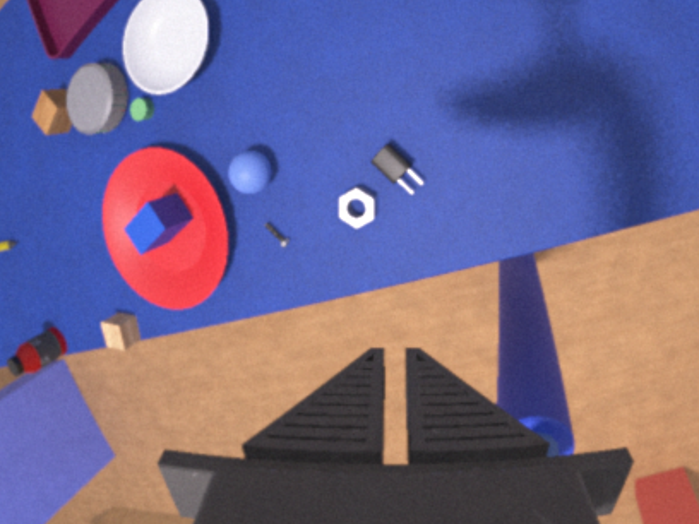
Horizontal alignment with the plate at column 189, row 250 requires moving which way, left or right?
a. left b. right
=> a
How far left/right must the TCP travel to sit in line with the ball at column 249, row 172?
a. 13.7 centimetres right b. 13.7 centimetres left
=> b
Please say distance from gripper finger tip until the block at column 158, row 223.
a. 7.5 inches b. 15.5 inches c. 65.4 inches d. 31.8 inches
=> b
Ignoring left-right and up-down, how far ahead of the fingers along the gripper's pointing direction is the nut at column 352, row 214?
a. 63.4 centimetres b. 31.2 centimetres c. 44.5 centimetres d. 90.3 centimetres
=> b
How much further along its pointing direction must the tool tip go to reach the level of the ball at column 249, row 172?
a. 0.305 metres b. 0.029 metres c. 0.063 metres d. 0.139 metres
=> a
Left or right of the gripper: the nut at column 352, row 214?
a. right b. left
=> b
